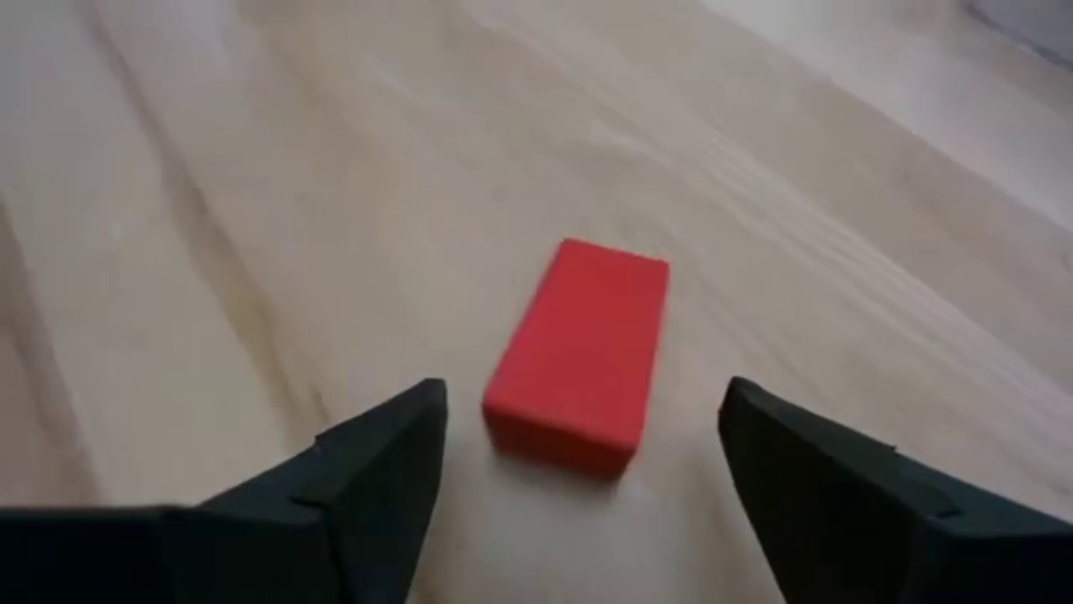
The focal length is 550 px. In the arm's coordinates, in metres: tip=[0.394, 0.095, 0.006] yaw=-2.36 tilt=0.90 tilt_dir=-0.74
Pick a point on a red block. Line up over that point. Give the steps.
Red block: at (577, 351)
Spot straight below the gripper: (592, 397)
Offset right in the picture ≈ -0.002 m
Offset up in the picture ≈ 0.009 m
Picture right, in the arm's axes = (cos(yaw), sin(yaw)) = (cos(-2.36), sin(-2.36)) = (-0.710, -0.704)
Picture up, in the arm's axes = (-sin(yaw), cos(yaw)) = (0.704, -0.710)
Move = offset right × picture right + offset up × picture up = -0.002 × (-0.710, -0.704) + 0.009 × (0.704, -0.710) = (0.008, -0.005) m
Target = tip + move = (0.394, 0.095) + (0.008, -0.005) = (0.402, 0.090) m
Distance to move = √(0.008² + (-0.005)²) = 0.009 m
Lined up to begin with (within 0.02 m)? 0.009 < 0.02, so yes
